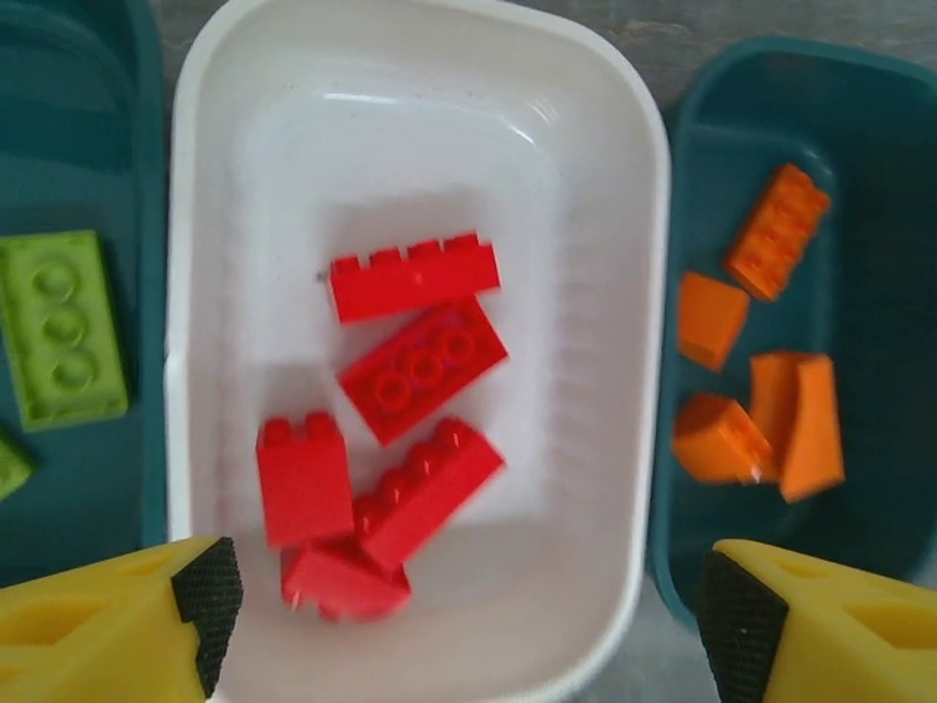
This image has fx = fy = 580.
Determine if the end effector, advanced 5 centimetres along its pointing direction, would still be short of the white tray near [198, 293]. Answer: Yes.
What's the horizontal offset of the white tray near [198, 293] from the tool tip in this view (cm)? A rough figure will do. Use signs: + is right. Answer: -8
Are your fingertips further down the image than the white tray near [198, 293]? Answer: Yes.
